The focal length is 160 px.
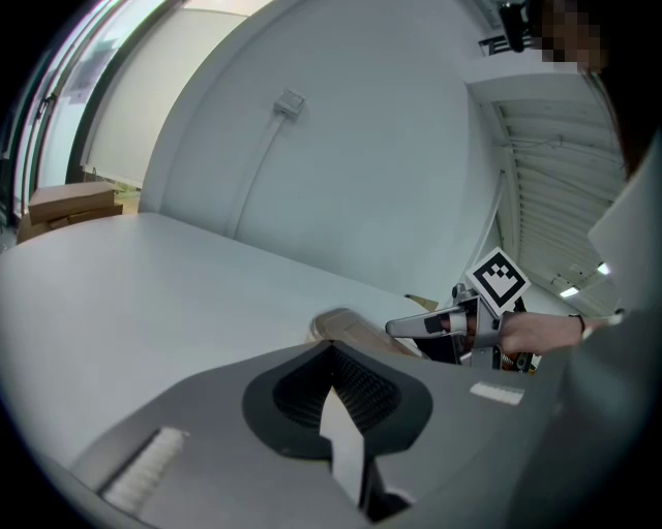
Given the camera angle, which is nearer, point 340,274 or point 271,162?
point 271,162

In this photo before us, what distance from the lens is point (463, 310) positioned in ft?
0.540

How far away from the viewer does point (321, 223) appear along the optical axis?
2.002ft

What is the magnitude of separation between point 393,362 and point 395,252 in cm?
82.3

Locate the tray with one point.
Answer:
(341,325)

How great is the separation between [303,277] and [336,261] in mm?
260

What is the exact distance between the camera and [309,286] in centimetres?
44.0

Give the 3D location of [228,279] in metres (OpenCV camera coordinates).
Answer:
(-0.221, 0.035, 0.302)

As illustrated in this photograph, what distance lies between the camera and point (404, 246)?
830 mm

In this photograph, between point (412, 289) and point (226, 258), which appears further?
point (412, 289)

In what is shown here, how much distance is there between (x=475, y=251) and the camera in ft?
4.246

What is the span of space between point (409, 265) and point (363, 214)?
47.4 centimetres

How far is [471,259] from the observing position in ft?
4.321

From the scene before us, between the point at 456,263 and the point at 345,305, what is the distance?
4.422 feet

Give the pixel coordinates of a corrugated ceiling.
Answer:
(559, 177)

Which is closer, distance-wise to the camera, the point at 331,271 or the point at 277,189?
the point at 277,189

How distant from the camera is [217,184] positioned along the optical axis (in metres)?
0.420

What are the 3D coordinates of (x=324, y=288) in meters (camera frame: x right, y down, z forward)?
(-0.019, 0.078, 0.469)

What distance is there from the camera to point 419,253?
0.909m
